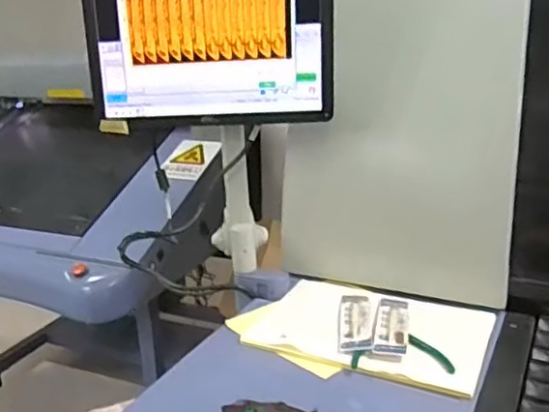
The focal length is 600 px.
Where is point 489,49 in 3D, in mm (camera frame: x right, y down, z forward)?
(313, -228, 924)

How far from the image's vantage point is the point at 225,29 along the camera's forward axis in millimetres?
883

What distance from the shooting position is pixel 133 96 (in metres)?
0.917

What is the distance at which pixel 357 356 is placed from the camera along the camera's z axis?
0.792m

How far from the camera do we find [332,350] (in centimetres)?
81.1

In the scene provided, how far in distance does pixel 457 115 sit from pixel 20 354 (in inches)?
80.66

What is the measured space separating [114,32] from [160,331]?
3.819 ft

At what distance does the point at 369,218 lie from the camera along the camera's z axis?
1028 mm

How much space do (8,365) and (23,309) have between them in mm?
223

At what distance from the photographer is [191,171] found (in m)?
1.717

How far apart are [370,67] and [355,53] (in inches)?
1.39

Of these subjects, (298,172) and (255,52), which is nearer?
(255,52)

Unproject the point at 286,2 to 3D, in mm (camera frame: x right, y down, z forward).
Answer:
(15, -286, 867)

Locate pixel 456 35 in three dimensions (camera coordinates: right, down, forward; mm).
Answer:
(274, -258, 953)

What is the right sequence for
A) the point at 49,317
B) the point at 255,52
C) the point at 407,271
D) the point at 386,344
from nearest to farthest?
the point at 386,344 → the point at 255,52 → the point at 407,271 → the point at 49,317

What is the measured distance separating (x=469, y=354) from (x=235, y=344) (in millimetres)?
308

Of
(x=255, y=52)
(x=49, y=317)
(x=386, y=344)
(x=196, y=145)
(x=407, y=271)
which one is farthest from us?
(x=49, y=317)

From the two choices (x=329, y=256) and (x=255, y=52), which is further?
(x=329, y=256)

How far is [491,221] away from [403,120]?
0.207m

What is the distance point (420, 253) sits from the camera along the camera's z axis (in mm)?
997

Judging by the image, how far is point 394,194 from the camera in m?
1.011

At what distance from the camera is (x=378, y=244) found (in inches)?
40.30

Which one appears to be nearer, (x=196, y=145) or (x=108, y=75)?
(x=108, y=75)
